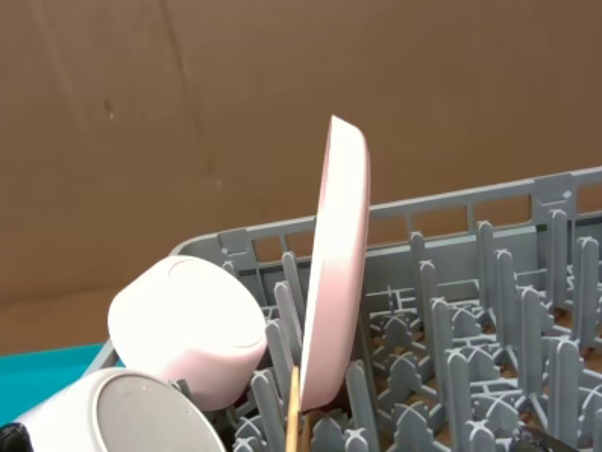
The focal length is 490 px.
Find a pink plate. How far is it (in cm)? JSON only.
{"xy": [329, 311], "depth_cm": 23.5}
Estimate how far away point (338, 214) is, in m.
0.236
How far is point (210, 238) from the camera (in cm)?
47.2
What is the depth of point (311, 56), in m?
0.527
